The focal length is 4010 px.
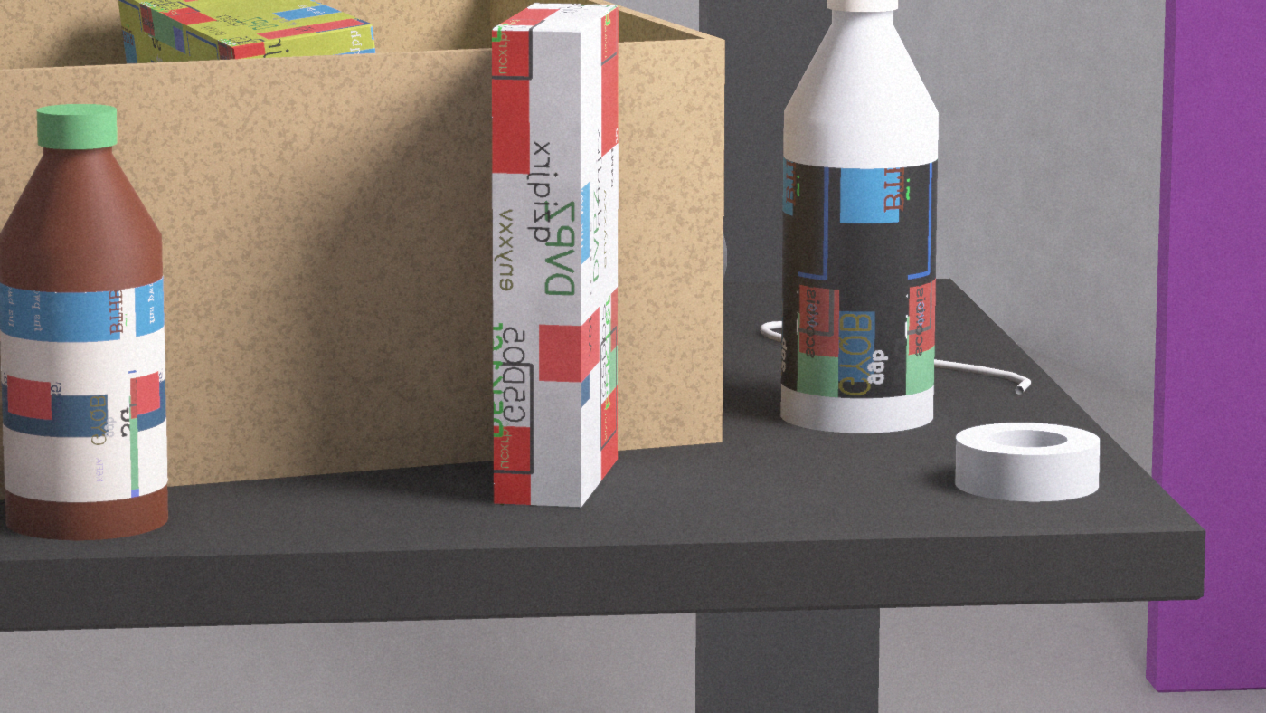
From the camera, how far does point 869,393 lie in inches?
67.01

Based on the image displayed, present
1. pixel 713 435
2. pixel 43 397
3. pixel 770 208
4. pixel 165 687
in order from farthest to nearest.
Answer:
1. pixel 165 687
2. pixel 770 208
3. pixel 713 435
4. pixel 43 397

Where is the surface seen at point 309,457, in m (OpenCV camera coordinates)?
(-0.131, 0.041, 1.626)

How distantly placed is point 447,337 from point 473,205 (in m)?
0.055

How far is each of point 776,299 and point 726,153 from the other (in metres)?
1.241

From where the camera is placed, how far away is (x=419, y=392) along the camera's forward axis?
5.371ft

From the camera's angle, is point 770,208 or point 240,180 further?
point 770,208

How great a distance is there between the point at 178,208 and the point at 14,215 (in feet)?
0.293

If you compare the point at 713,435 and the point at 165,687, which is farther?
the point at 165,687

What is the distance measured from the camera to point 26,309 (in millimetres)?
1509

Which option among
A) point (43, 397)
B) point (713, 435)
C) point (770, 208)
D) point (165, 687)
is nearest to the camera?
point (43, 397)

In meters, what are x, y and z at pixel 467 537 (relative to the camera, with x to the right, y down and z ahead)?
(-0.063, 0.069, 1.529)

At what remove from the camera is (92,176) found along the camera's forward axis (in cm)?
151.0

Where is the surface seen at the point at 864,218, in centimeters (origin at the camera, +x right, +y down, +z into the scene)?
(9.8, -5.8, 168.7)

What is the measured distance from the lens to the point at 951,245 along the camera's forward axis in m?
6.469

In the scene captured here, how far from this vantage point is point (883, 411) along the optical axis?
170.5 cm

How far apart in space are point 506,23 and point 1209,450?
2.878 m

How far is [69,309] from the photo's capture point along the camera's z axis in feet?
4.933

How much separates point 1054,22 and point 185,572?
15.347ft

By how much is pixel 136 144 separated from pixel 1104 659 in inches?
120.73

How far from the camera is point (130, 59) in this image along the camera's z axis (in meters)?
1.838

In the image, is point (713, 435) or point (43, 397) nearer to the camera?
point (43, 397)

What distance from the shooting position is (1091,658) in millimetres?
4528
